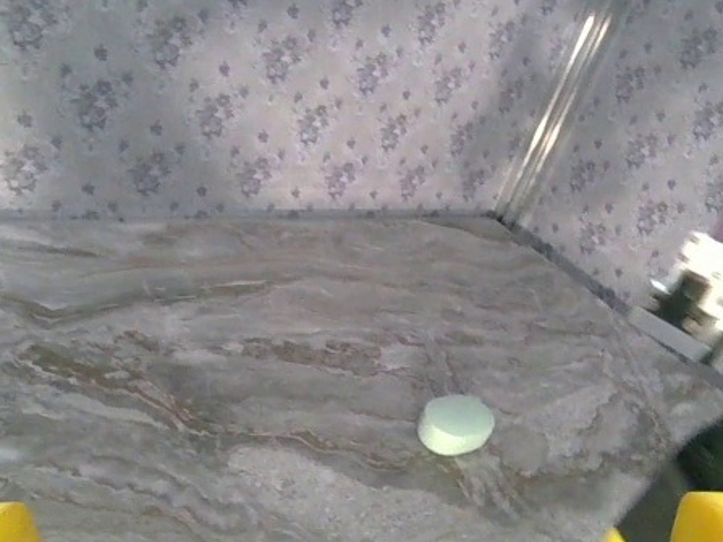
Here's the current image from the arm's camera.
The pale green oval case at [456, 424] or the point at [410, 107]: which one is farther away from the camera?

The point at [410, 107], by depth.

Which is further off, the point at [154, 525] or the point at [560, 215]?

It would be the point at [560, 215].

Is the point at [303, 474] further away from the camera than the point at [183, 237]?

No

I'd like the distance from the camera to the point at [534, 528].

42.5 cm, roughly.

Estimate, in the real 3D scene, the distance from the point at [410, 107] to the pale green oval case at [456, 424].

About 43.9 cm.

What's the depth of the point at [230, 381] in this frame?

Roughly 45.7 cm from the viewpoint.

